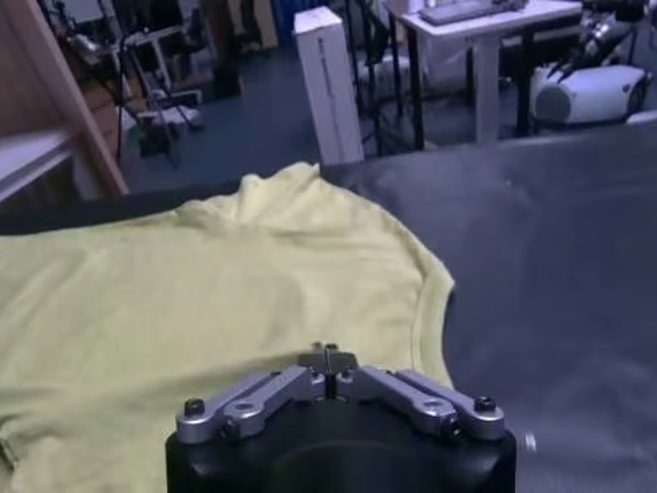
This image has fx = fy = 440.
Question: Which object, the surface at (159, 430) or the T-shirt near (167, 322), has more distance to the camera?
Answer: The T-shirt near (167, 322) is further.

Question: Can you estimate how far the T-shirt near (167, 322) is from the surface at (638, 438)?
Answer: Close to 302 mm.

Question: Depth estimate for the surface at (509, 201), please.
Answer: Roughly 406 mm from the viewpoint.

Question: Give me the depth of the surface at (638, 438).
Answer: It's about 212 mm away.

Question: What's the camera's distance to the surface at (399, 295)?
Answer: Looks like 321 mm.

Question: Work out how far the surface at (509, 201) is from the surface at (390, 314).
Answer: Roughly 178 mm in a straight line.

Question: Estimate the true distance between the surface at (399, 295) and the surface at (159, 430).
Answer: Somewhere around 181 mm.

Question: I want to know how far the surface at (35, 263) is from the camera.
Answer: It's roughly 463 mm from the lens.

